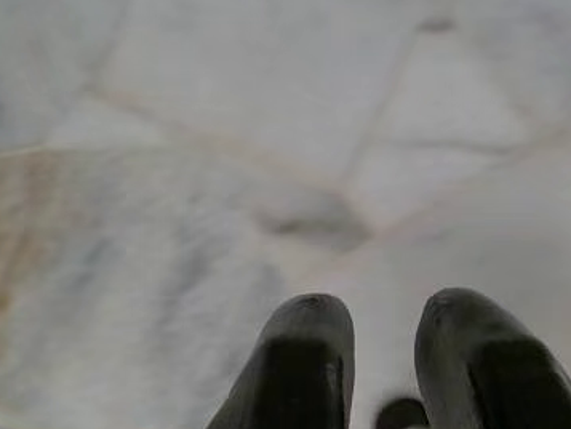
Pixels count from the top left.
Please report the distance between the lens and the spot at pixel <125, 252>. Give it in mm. 767 mm
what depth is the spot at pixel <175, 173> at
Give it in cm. 77.0 cm
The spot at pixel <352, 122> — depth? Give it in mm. 715 mm
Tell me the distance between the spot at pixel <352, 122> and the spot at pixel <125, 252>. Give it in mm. 297 mm
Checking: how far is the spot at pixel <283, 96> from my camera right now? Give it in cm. 74.6 cm
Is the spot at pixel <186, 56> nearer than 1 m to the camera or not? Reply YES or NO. YES
